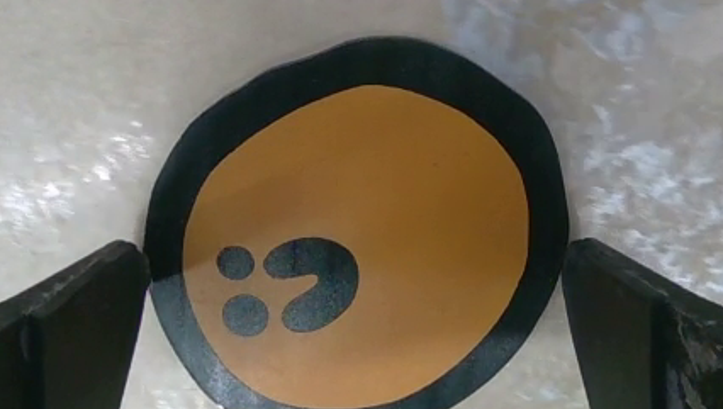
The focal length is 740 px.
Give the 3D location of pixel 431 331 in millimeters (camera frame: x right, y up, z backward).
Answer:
(15, -27, -159)

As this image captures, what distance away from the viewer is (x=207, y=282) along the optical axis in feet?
0.51

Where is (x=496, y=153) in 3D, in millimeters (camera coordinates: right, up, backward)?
(27, 10, -146)

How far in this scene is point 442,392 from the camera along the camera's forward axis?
0.540ft

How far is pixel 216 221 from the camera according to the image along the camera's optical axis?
15.1 cm

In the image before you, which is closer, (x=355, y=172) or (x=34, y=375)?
(x=34, y=375)

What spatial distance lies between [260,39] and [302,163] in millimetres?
25

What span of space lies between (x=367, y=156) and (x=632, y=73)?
5.3 cm

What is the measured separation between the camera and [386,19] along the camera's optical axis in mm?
137

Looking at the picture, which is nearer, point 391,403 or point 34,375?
point 34,375

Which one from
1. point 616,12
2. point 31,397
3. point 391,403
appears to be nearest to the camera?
point 31,397

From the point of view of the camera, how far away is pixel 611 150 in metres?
0.14

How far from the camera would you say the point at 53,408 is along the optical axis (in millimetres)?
107

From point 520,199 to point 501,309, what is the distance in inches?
0.98

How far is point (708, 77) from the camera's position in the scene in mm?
140

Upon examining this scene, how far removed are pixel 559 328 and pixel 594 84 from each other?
2.09 inches

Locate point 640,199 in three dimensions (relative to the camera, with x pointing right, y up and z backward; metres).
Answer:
(0.056, 0.001, -0.149)

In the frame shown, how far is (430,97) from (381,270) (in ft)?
0.12

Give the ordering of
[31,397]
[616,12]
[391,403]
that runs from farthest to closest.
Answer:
1. [391,403]
2. [616,12]
3. [31,397]

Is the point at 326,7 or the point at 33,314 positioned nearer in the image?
the point at 33,314

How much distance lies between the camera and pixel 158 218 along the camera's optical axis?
15.1 centimetres

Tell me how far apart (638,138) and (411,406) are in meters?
0.08

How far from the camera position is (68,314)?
11.2 cm
